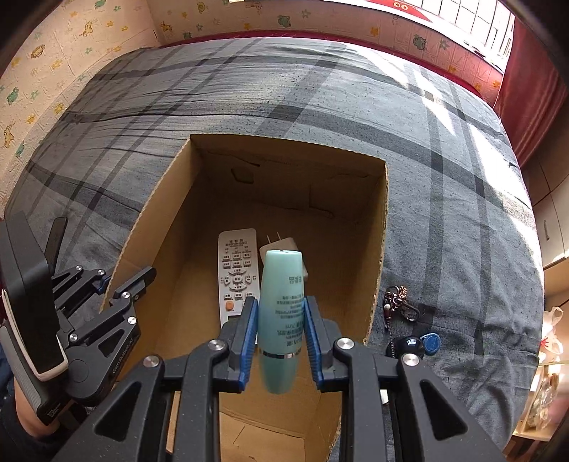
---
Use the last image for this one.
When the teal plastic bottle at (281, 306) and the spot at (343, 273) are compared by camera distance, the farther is the spot at (343, 273).
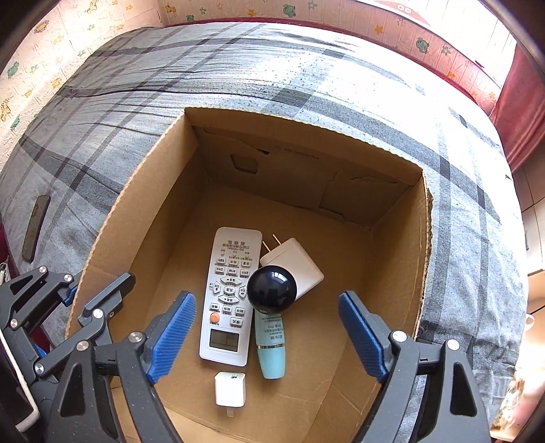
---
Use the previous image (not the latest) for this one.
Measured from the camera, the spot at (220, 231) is 28.3 cm away.
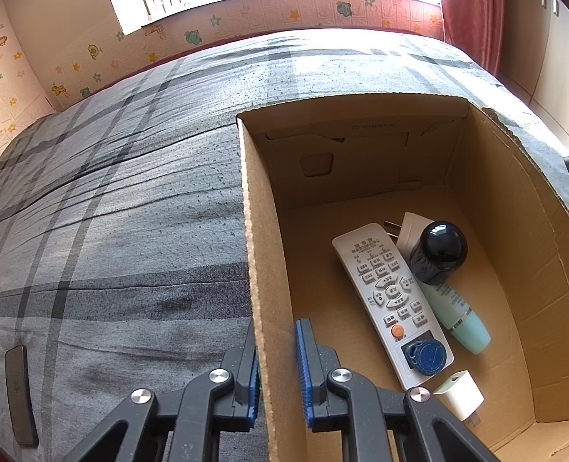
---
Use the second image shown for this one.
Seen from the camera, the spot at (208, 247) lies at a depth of 22.2 cm.
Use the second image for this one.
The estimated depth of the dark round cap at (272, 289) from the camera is 14.4 cm.
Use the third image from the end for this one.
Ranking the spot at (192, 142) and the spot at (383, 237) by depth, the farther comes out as the spot at (192, 142).
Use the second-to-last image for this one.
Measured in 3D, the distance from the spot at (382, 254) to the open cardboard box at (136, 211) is 21.9 cm.
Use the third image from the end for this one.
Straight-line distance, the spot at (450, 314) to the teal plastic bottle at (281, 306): 26.0 cm.
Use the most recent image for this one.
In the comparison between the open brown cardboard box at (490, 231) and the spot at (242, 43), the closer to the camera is the open brown cardboard box at (490, 231).
